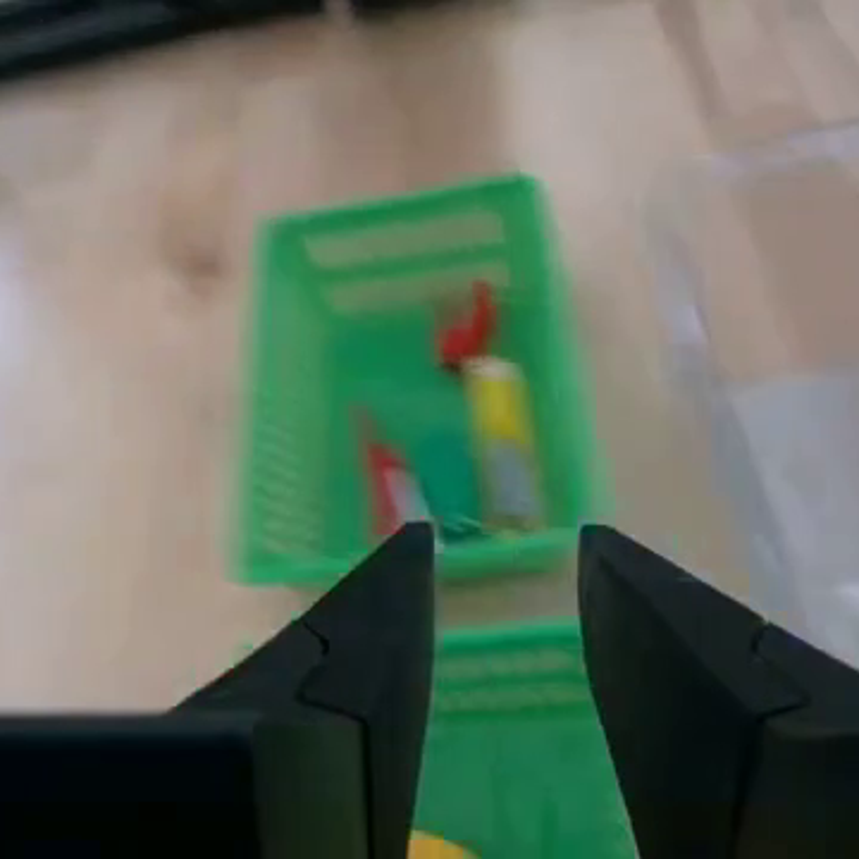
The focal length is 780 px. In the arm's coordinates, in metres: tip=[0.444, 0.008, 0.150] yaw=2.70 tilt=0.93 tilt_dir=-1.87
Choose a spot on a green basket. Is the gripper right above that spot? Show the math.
Green basket: at (361, 263)
Spot straight below the gripper: (572, 747)
Error right in the picture ≈ -0.068 m
Error up in the picture ≈ 0.181 m
Picture right, in the arm's axes = (cos(yaw), sin(yaw)) = (cos(2.70), sin(2.70)) = (-0.904, 0.427)
Picture up, in the arm's axes = (-sin(yaw), cos(yaw)) = (-0.427, -0.904)
Move = error right · picture right + error up · picture up = -0.068 · (-0.904, 0.427) + 0.181 · (-0.427, -0.904) = (-0.016, -0.193) m
Target = tip + move = (0.444, 0.008) + (-0.016, -0.193) = (0.428, -0.185) m
Distance to move = √((-0.016)² + (-0.193)²) = 0.194 m
Lined up (within 0.02 m)? 0.194 ≥ 0.02, so no
